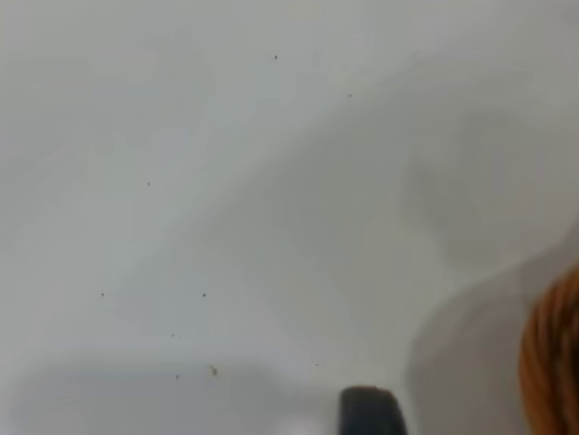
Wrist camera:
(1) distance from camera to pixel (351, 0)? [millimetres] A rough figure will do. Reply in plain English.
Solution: About 408 millimetres from the camera.
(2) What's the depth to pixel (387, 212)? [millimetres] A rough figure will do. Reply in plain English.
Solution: The depth is 381 millimetres.
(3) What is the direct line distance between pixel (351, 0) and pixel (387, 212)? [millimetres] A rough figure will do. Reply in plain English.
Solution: I'd say 98 millimetres.
